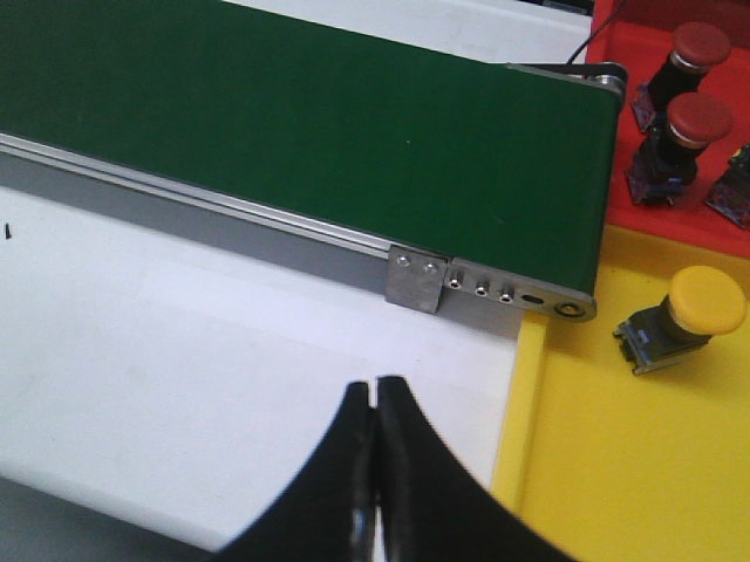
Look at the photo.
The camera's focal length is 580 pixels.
up or down in the cam view to aim at the red button seen at (701,43) Up
If I want the fingers aimed exactly at the yellow tray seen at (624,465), how do I shift them without going forward (metres)? Right 0.138 metres, down 0.148 metres
What forward distance along the gripper's pointing direction separates the fingertips from the yellow button seen at (707,299) (metres)? 0.173 metres
Does the red button seen at (701,43) appear on the left or right relative to the tool tip? Right
Where is the yellow button seen at (707,299) left-right relative to the gripper fingers, and how far (metres)? Right 0.165 metres
Along the line the hand is pointing, how far ahead of the fingertips does the yellow tray lie (metres)? 0.170 metres
How much approach distance remains between the fingertips and the red button seen at (701,43) (metres)? 0.319 metres
